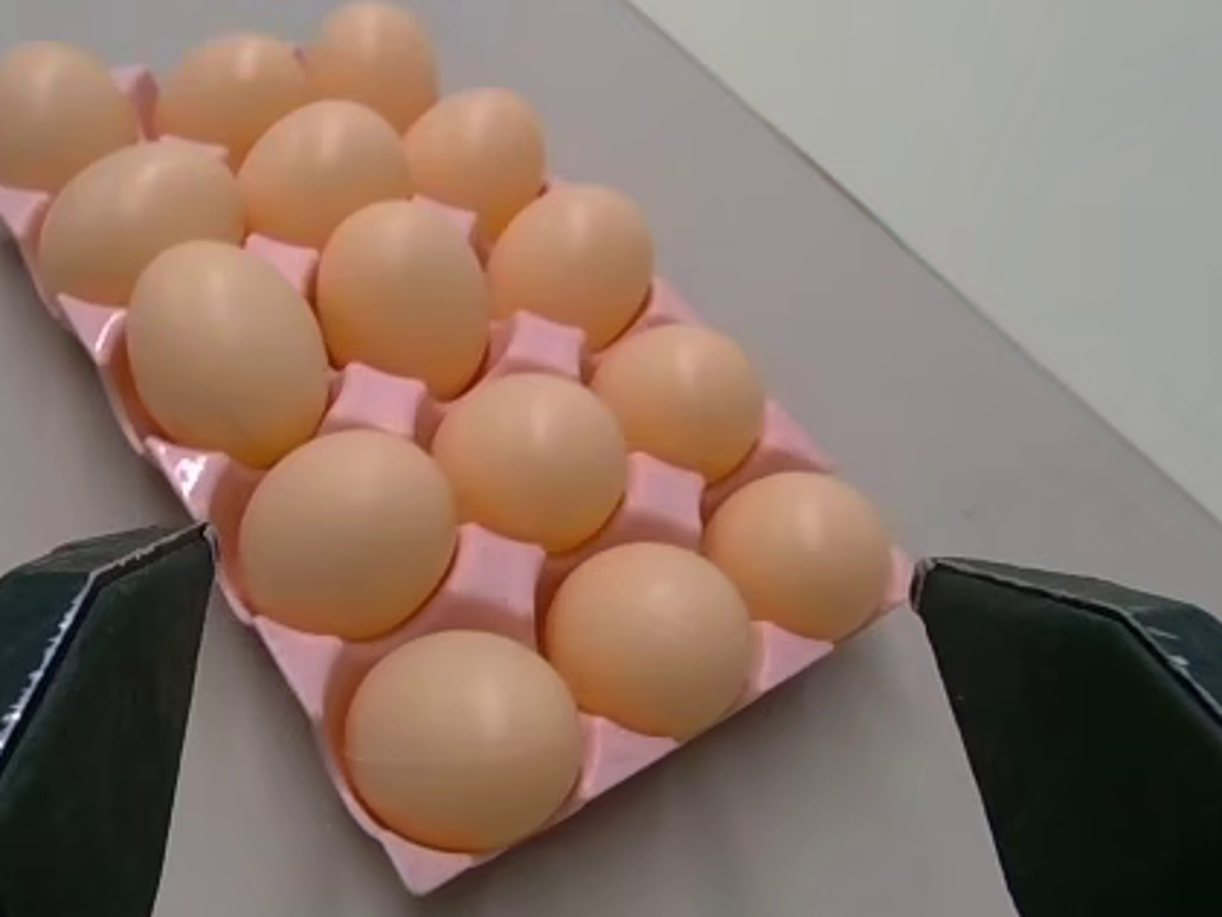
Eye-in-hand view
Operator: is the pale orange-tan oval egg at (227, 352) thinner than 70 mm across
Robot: yes
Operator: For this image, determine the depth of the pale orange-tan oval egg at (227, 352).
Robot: around 230 mm
